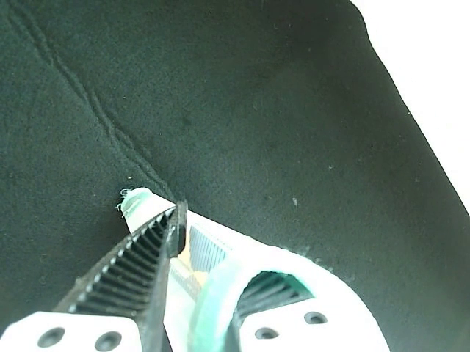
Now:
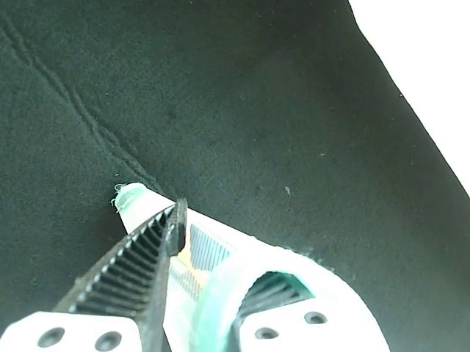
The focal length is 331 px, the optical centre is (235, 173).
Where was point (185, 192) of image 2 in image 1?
[195, 198]
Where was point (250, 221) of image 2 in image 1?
[257, 229]
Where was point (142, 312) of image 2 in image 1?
on the gripper
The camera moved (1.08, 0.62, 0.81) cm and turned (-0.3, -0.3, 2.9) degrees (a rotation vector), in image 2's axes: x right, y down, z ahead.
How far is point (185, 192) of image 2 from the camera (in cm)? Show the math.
Same point in image 1: (195, 198)
Lens distortion: small
Corrected for the turn = (195, 198) rotated by (0.3, 0.3, -2.9) degrees = (198, 198)
Shift in x = 198 − 185 = 13 px
Pixels from centre = 198 − 235 = -37 px
Depth = (focal length × move right − pixels from centre × move ahead) ÷ shift = (331 × 1.08 − (-37) × 0.81) ÷ 13 = (357.48 − (-29.97)) ÷ 13 = 387.45 ÷ 13 = 29.8 cm
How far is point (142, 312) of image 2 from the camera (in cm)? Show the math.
Same point in image 1: it moves with the camera, so can't triangulate
Depth by eye ≈ 8.5 cm
